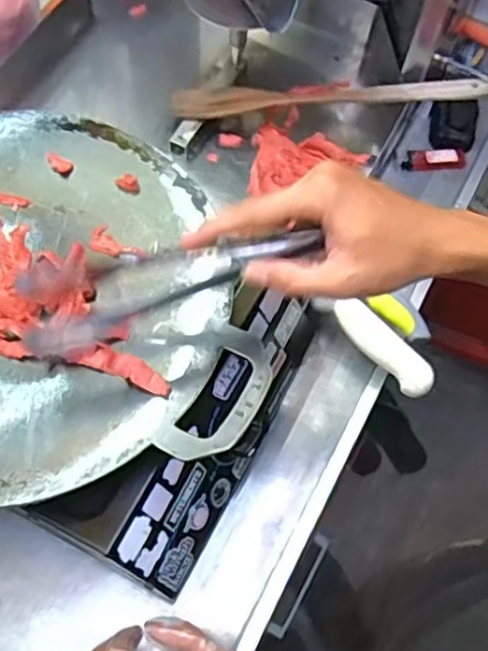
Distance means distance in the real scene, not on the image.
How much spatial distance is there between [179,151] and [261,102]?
10.0 cm

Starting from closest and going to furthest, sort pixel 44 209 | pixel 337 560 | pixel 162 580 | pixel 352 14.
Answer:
pixel 162 580
pixel 44 209
pixel 352 14
pixel 337 560

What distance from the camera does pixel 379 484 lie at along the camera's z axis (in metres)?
1.574

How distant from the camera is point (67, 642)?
508 millimetres

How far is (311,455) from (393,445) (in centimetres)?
104.1

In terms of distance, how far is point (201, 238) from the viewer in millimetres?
414

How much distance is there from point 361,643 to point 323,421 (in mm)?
904

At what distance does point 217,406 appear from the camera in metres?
0.510

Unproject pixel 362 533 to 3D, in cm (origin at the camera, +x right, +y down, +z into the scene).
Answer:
(29.0, 51.5, 154.1)

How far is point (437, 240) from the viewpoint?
0.405 m

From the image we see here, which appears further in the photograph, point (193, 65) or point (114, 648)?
point (193, 65)

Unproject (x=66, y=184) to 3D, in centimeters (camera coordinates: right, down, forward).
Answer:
(-14.8, -11.5, 54.4)

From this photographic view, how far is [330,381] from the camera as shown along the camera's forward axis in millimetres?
638

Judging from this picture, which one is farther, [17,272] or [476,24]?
[476,24]

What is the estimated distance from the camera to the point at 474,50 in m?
0.847

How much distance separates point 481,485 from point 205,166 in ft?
3.802

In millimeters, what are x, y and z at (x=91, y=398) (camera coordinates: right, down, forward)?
(-109, 53, 450)

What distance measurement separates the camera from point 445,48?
32.94 inches

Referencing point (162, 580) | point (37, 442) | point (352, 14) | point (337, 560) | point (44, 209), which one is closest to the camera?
point (37, 442)

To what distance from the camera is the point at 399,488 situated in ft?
5.122

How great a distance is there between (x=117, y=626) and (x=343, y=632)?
93.5 cm

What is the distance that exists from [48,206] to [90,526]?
0.264m

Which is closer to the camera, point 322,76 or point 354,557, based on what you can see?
point 322,76
